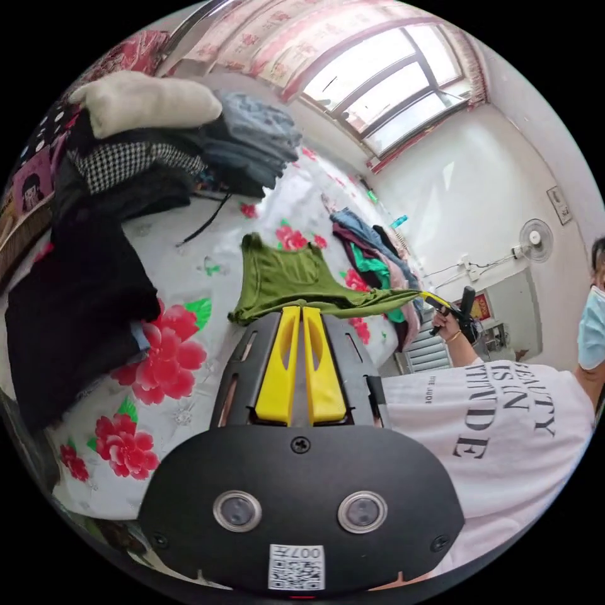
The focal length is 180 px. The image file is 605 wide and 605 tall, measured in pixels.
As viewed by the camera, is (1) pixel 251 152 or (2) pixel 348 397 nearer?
(2) pixel 348 397

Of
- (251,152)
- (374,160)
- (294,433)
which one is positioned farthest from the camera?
(374,160)

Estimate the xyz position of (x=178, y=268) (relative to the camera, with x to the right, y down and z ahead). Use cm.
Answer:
(-28.1, -8.6, 33.2)

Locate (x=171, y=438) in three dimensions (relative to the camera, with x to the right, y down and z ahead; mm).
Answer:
(-239, 235, 209)

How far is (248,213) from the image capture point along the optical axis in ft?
1.72

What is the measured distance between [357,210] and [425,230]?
3.915ft

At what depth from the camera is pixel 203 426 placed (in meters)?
0.26

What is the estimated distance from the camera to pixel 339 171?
5.064 feet

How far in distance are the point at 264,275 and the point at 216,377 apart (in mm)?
286

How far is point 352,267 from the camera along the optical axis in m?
0.81

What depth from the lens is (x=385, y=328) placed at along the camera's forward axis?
0.80 m

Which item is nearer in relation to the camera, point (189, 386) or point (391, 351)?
point (189, 386)

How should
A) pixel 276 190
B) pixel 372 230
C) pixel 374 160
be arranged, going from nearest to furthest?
pixel 276 190 → pixel 372 230 → pixel 374 160

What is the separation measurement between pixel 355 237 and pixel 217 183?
0.66 m

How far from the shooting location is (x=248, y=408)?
0.202 ft

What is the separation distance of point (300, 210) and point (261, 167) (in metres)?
0.30

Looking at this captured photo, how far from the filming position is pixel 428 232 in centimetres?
175.3

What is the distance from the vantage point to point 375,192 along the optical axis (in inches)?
81.82

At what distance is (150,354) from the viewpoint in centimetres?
24.5

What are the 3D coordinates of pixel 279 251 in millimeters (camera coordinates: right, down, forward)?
(-79, -176, 539)

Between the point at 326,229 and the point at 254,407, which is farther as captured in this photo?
the point at 326,229

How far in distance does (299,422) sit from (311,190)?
1089 mm

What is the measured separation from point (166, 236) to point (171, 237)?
14mm
